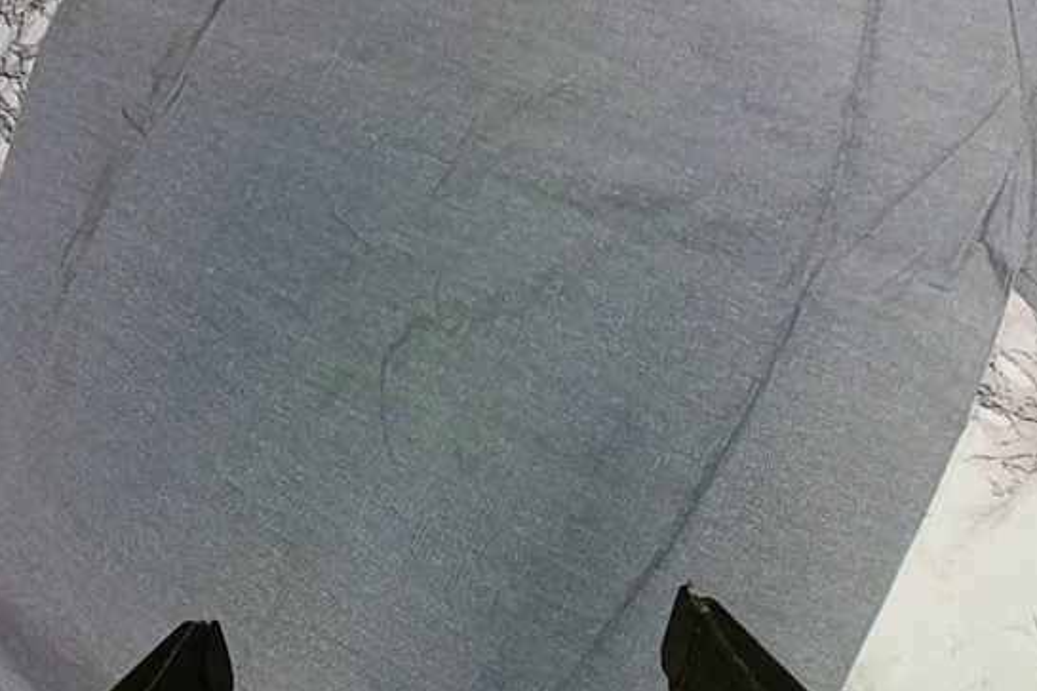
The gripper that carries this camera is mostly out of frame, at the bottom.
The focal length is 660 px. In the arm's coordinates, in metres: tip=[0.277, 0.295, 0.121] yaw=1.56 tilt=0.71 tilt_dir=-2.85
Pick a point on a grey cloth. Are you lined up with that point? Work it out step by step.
Grey cloth: at (486, 259)
Going straight down, the gripper lands at: (516, 562)
Gap right in the image: about -0.006 m
Gap up in the image: about 0.098 m
Image right, in the arm's axes = (cos(yaw), sin(yaw)) = (cos(1.56), sin(1.56)) = (0.011, 1.000)
Image up, in the arm's axes = (-sin(yaw), cos(yaw)) = (-1.000, 0.011)
Move = gap right * image right + gap up * image up = -0.006 * (0.011, 1.000) + 0.098 * (-1.000, 0.011) = (-0.098, -0.005) m
New position = tip + move = (0.277, 0.295) + (-0.098, -0.005) = (0.179, 0.290) m
Length of the move = sqrt((-0.098)^2 + (-0.005)^2) = 0.098 m
Lined up (within 0.02 m)? 0.098 >= 0.02, so no
